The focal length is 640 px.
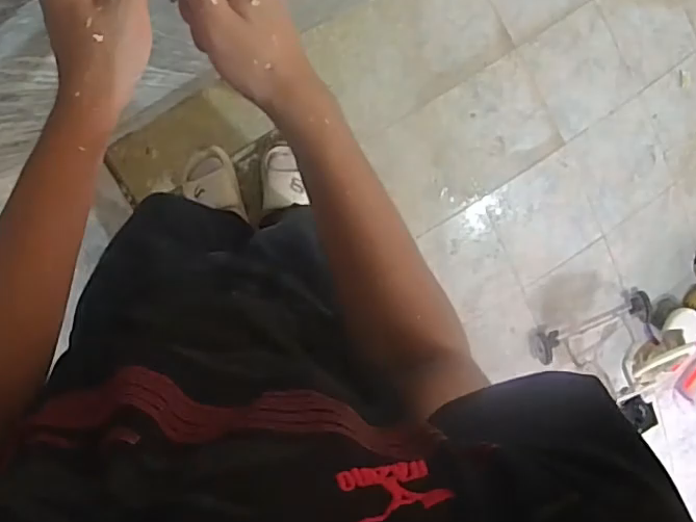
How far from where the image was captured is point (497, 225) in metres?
2.298

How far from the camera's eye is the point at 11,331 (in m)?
0.358

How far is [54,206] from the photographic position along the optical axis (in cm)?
35.7

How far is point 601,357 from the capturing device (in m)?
2.427

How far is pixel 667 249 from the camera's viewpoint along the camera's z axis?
2409 millimetres

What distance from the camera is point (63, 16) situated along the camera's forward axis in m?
0.333

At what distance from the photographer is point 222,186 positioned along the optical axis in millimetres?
1346
